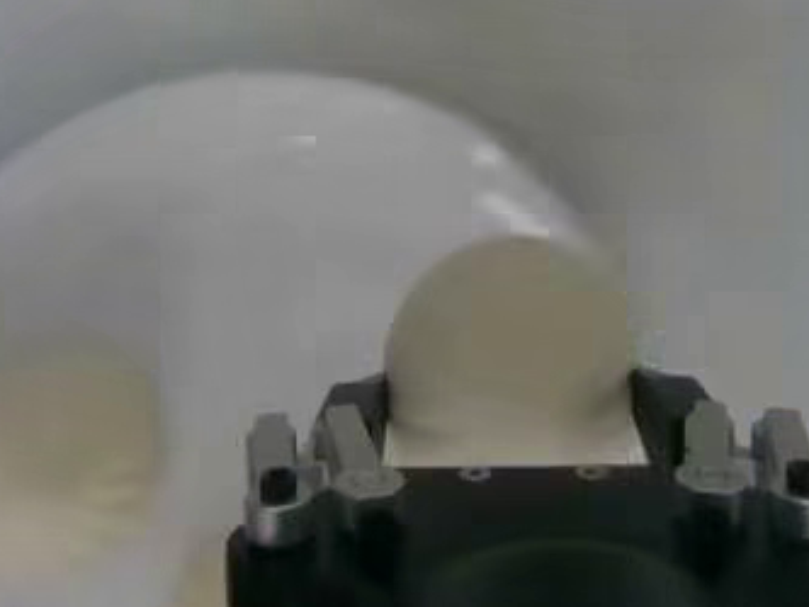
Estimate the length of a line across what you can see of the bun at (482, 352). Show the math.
True span ≈ 7.0 cm
Endpoints: (384, 358), (631, 344)
Span in pixels = sqrt((631 - 384)^2 + (358 - 344)^2) = 247 px
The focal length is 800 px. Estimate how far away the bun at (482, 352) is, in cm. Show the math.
Depth = focal length * true span / span in pixels = 800 * 7.0 / 247 = 22.7 cm
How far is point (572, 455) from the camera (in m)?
0.221
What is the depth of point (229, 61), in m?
0.322
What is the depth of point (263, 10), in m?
0.327
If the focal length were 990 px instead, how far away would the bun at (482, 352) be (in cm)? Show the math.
Depth = focal length * true span / span in pixels = 990 * 7.0 / 247 = 28.1 cm
